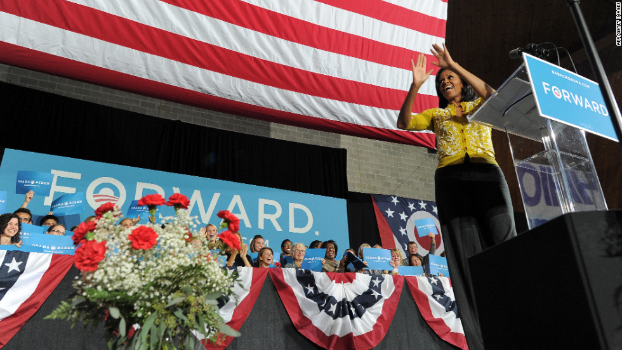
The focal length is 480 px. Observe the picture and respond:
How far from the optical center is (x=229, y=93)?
2869mm

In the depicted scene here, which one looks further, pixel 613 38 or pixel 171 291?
pixel 613 38

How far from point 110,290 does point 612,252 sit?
1160 mm

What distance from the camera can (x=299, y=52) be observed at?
3.10 meters

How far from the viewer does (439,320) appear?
132 inches

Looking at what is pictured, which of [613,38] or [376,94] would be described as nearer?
[376,94]

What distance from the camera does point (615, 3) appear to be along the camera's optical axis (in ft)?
5.25

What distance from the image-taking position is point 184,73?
2.76 metres

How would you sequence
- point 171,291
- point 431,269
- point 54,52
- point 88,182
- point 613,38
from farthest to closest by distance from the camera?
point 613,38 > point 88,182 > point 431,269 > point 54,52 > point 171,291

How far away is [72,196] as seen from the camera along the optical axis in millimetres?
4027

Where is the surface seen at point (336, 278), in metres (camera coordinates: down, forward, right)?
(0.70, 3.25, 0.17)

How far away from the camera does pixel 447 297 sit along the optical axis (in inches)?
138

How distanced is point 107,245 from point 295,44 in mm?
2118

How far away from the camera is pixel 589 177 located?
4.56ft

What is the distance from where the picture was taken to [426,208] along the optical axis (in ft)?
26.6

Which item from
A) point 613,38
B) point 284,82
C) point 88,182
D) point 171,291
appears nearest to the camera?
point 171,291

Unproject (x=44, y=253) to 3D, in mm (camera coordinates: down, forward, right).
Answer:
(432, 2652, -1467)

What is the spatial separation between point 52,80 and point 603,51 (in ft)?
25.4

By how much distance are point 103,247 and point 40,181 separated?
3.59 meters

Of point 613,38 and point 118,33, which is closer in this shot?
point 118,33

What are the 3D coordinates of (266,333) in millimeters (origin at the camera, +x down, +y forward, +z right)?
(932, 2820, -258)

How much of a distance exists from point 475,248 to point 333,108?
5.43ft

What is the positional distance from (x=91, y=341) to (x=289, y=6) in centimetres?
227
